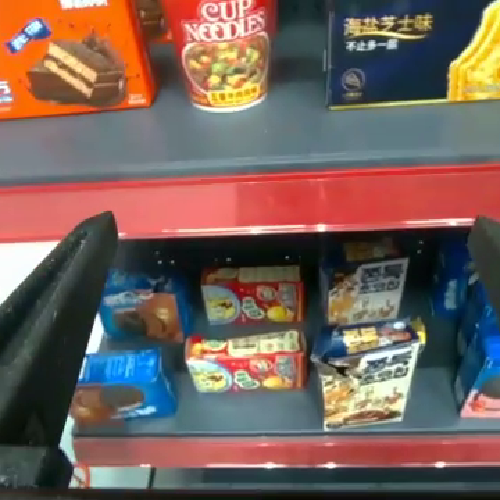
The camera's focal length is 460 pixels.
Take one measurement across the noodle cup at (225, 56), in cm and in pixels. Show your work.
Physical size ≈ 6.9 cm
Edge pixels: (178, 56), (268, 56)
Size in pixels = 268 - 178 = 90 px
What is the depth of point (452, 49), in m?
0.33
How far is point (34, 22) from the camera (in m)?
0.34
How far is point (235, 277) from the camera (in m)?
0.68
